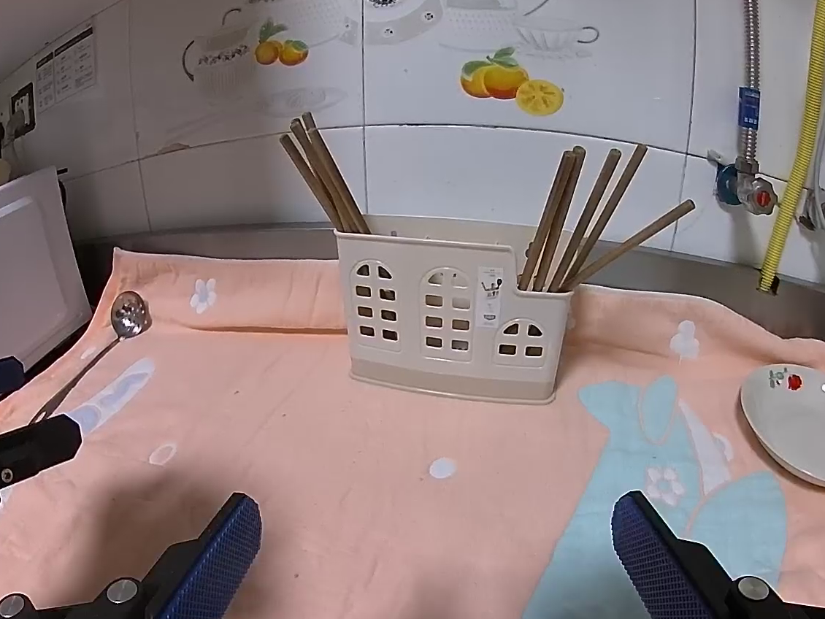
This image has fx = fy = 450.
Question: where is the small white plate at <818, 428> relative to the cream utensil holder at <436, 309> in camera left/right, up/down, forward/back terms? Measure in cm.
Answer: right 38.4, down 10.6, back 2.9

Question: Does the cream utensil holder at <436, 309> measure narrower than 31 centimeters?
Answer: yep

